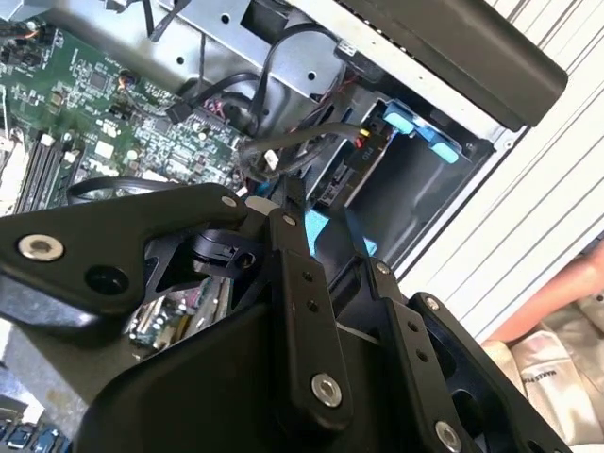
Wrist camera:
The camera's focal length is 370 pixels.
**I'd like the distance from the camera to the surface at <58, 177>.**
About 31.4 centimetres

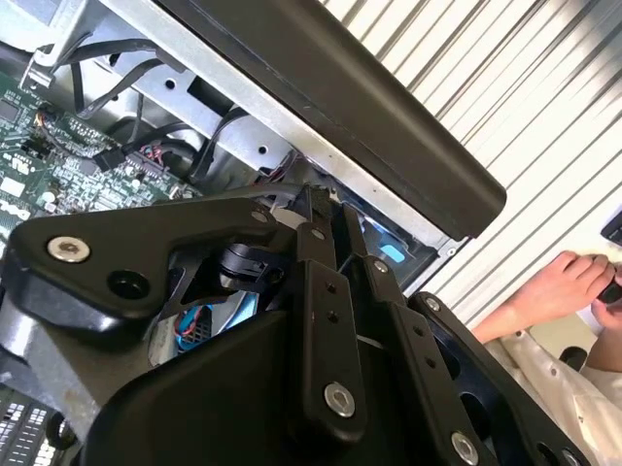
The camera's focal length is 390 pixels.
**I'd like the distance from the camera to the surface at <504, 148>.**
About 37.7 centimetres

